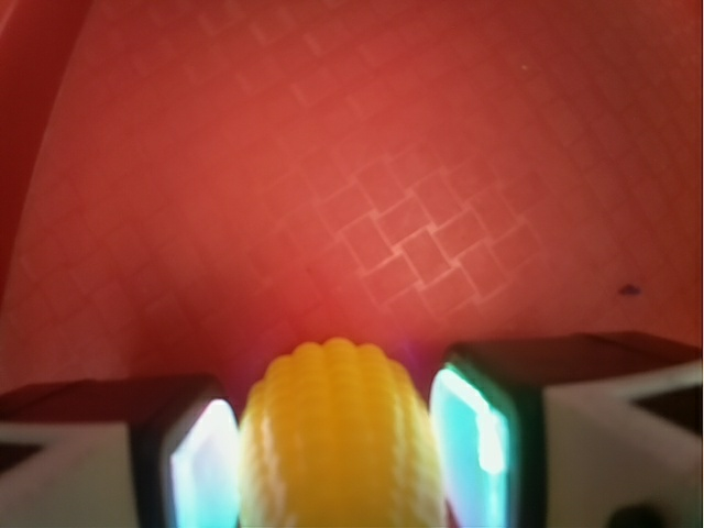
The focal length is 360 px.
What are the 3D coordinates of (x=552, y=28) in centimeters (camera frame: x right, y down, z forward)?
(4.9, -5.4, 7.5)

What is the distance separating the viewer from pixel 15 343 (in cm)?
6.6

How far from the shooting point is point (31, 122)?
6.6 centimetres

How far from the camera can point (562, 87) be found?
0.244 ft

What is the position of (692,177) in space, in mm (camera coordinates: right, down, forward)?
(83, -21, 75)

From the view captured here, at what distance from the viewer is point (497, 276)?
0.232ft

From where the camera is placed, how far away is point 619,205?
0.073 m

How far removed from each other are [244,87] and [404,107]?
1.27 inches

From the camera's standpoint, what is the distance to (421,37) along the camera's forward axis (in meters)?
0.074

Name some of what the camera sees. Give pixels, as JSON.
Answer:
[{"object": "small yellow corn cob", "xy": [336, 435]}]

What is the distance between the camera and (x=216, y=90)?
0.071 metres

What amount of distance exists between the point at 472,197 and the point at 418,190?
1.1 centimetres

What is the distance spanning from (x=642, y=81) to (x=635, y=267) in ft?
0.145

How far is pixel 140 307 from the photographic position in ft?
0.222

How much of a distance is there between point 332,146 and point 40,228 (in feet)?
0.197
